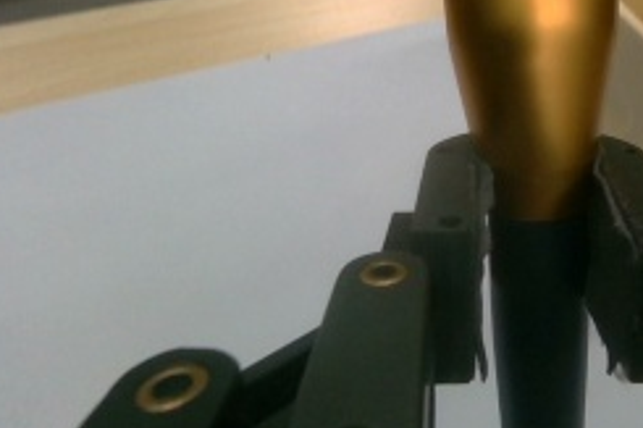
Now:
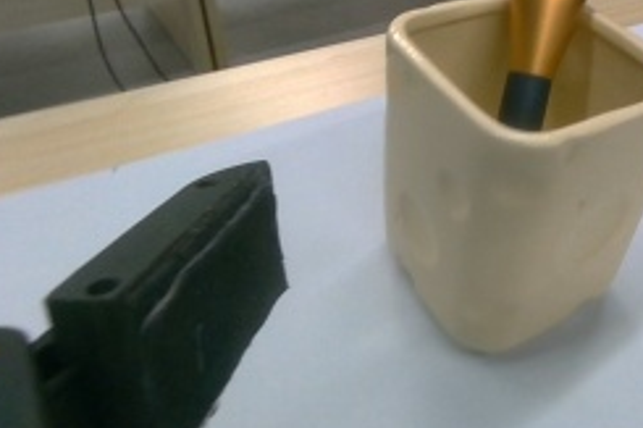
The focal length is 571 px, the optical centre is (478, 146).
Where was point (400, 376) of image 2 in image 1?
hidden
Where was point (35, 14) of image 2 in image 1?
out of view
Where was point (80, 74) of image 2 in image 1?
out of view
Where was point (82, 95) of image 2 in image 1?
out of view
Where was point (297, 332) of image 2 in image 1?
hidden
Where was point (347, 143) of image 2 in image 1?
hidden
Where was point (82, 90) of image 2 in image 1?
out of view
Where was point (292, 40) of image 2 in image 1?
out of view
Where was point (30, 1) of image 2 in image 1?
out of view
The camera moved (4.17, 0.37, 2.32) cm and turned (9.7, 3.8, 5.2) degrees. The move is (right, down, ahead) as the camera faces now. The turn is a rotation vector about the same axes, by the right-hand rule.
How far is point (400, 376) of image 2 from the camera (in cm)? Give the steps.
Same point in image 1: hidden, so can't triangulate
Depth ≈ 20.8 cm
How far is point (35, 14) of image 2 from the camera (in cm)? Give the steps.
Same point in image 1: out of view, so can't triangulate
Depth ≈ 109.7 cm
